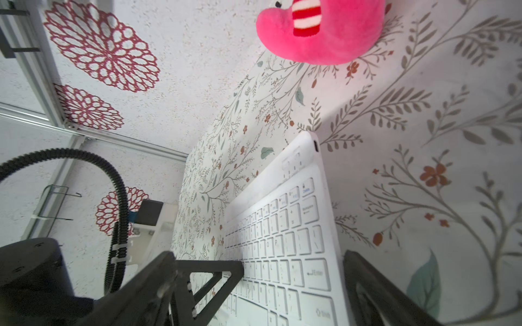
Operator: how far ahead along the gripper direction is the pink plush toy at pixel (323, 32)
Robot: 114 mm
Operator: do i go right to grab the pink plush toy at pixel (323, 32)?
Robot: yes
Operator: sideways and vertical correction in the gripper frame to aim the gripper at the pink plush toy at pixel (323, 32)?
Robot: 51 mm to the right, 108 mm up
